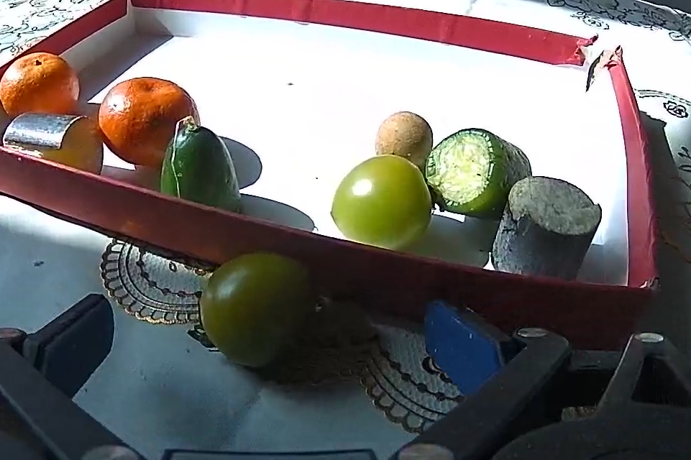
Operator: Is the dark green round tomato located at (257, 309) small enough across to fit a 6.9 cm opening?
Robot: Yep
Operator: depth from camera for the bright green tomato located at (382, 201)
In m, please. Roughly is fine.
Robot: Its depth is about 0.18 m.
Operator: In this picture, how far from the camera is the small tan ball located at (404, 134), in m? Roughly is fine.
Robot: About 0.22 m.
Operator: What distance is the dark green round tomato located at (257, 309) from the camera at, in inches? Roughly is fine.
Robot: I'd say 6 in.
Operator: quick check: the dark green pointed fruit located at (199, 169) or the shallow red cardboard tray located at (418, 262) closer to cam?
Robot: Closer: the shallow red cardboard tray
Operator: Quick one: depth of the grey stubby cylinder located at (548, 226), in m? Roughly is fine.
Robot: Looks like 0.15 m.
